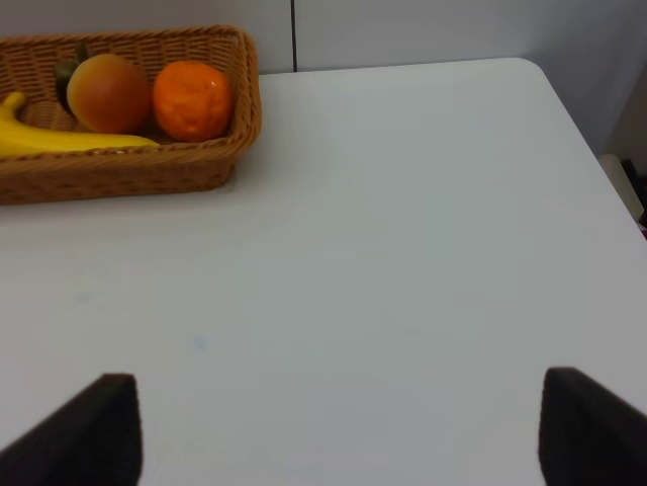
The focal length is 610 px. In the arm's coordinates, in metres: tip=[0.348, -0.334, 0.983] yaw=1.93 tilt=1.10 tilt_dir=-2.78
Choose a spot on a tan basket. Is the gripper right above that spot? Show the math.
Tan basket: at (131, 172)
Spot straight below the gripper: below the picture
Error right in the picture ≈ -0.152 m
Error up in the picture ≈ 0.297 m
Picture right, in the arm's axes = (cos(yaw), sin(yaw)) = (cos(1.93), sin(1.93)) = (-0.352, 0.936)
Picture up, in the arm's axes = (-sin(yaw), cos(yaw)) = (-0.936, -0.352)
Move = error right × picture right + error up × picture up = -0.152 × (-0.352, 0.936) + 0.297 × (-0.936, -0.352) = (-0.224, -0.247) m
Goal = tip + move = (0.348, -0.334) + (-0.224, -0.247) = (0.124, -0.581) m
Length of the move = √((-0.224)² + (-0.247)²) = 0.333 m
Lined up (within 0.02 m)? 0.333 ≥ 0.02, so no
